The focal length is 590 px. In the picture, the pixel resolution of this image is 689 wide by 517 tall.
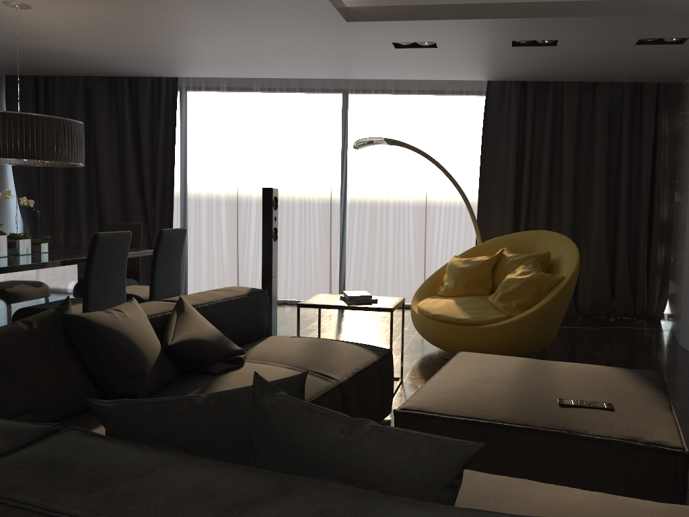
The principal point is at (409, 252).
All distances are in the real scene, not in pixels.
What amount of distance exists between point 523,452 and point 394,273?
189 inches

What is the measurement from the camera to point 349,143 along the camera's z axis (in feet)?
22.0

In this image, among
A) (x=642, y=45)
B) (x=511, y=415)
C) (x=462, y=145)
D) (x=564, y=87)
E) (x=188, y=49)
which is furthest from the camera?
(x=462, y=145)

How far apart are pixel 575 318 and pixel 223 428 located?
18.7 feet

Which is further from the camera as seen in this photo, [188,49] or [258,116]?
[258,116]

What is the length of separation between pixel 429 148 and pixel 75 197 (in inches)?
162

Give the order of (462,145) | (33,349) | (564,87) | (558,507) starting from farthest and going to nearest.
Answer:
(462,145) → (564,87) → (33,349) → (558,507)

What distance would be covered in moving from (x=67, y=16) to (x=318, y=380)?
358 centimetres

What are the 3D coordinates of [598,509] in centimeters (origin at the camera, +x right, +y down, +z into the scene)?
(48, 65, 150)

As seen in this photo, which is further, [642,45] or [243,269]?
[243,269]

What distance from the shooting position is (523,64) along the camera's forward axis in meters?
5.44

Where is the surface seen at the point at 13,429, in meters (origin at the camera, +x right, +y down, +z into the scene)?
(-0.82, 0.37, 1.23)

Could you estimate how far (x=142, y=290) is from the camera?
14.7ft

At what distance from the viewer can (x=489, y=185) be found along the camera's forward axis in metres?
6.37

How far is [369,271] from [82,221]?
10.7 feet

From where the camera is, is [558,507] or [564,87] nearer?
[558,507]

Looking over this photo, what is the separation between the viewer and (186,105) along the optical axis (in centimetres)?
686

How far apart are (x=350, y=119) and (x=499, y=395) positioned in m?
4.89

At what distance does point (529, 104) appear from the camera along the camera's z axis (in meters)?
6.22

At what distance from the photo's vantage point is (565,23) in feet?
13.8

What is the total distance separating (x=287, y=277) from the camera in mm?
6942

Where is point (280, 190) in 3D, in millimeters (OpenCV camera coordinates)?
(-1494, -714, 6841)

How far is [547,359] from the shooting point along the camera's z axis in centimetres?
468
